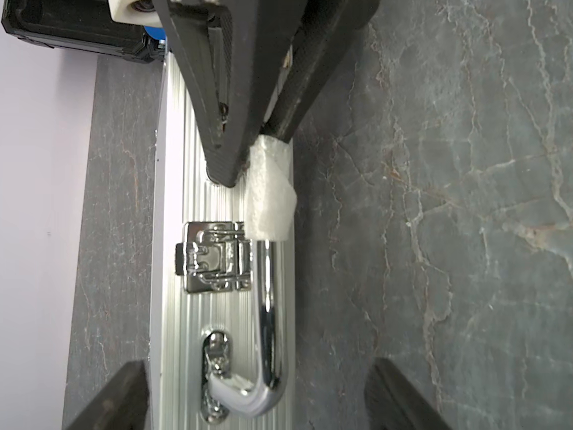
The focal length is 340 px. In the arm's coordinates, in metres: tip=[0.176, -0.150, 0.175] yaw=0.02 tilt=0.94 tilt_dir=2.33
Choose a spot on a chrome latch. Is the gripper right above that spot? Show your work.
Chrome latch: at (213, 252)
Going straight down, the gripper lands at: (432, 304)
Error right in the picture ~ -0.043 m
Error up in the picture ~ 0.033 m
Picture right, in the arm's axes = (cos(yaw), sin(yaw)) = (cos(0.02), sin(0.02)) = (1.000, 0.020)
Picture up, in the arm's axes = (-sin(yaw), cos(yaw)) = (-0.020, 1.000)
Move = error right * picture right + error up * picture up = -0.043 * (1.000, 0.020) + 0.033 * (-0.020, 1.000) = (-0.044, 0.032) m
Target = tip + move = (0.176, -0.150) + (-0.044, 0.032) = (0.132, -0.118) m
Distance to move = sqrt((-0.044)**2 + 0.032**2) = 0.054 m
Lined up (within 0.02 m)? 0.054 >= 0.02, so no
